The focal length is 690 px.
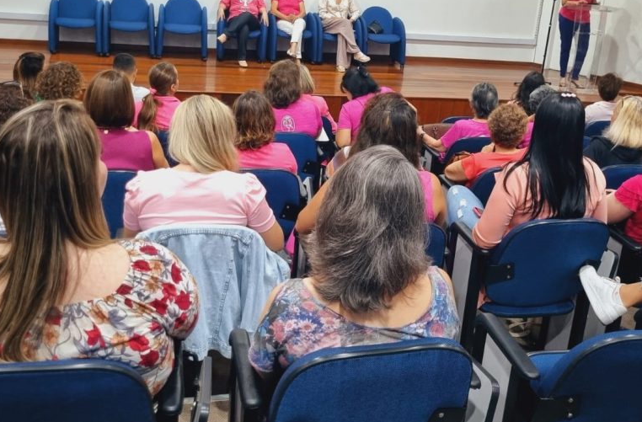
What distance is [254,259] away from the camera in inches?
83.5

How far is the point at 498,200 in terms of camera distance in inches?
97.1

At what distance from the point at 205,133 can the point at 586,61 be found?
8.02m

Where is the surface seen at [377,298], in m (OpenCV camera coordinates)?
(0.12, 0.18, 1.47)

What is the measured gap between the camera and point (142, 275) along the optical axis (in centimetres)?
143

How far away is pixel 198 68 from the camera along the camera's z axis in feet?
24.3

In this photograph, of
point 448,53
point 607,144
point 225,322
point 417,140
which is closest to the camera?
point 225,322

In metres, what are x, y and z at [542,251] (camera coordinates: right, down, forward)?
(0.75, 0.14, 2.35)

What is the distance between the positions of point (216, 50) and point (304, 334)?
7.46 metres

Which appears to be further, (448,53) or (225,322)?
(448,53)

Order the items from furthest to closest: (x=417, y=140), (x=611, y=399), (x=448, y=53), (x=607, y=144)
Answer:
(x=448, y=53) → (x=607, y=144) → (x=417, y=140) → (x=611, y=399)

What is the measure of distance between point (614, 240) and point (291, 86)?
2040mm

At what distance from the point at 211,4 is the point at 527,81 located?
15.2ft

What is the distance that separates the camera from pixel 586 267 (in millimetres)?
2427

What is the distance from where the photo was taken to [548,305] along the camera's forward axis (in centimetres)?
253

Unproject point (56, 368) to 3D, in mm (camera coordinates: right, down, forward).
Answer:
(-455, 270, 1207)

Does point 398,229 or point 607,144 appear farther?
point 607,144

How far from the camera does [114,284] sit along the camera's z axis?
1397 mm

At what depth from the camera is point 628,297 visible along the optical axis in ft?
7.78

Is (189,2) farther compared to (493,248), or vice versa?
(189,2)

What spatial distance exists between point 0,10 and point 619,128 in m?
6.86

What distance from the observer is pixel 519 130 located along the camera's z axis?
125 inches

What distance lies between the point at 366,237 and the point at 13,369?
71cm
